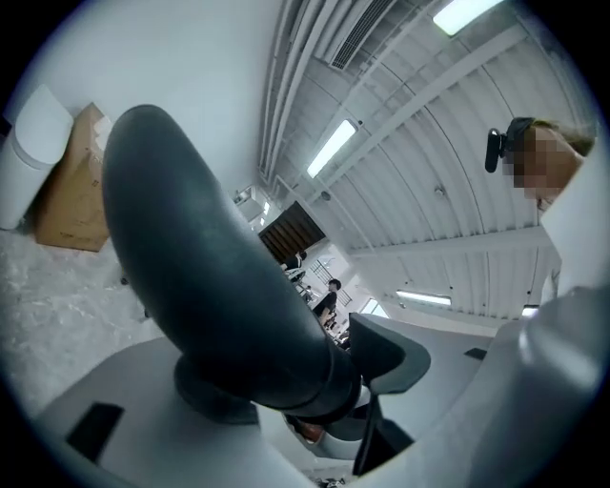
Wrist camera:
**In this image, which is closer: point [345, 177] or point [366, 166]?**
point [366, 166]

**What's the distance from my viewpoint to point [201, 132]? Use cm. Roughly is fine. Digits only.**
136

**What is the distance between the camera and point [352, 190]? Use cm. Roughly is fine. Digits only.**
234

